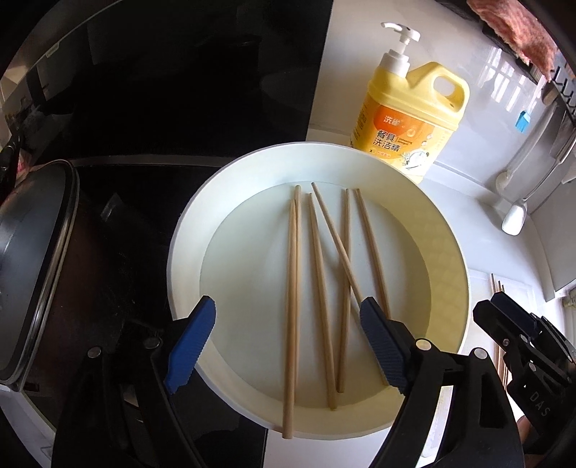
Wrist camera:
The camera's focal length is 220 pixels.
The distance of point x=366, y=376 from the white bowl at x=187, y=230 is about 21.2 cm.
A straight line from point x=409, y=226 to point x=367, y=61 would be 24.5 cm long.
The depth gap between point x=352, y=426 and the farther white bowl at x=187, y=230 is 6.3 cm.
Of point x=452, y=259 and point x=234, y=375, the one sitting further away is point x=452, y=259.
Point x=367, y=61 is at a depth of 22.4 cm.
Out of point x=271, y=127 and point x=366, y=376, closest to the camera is point x=366, y=376.
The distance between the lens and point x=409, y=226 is 25.9 cm.
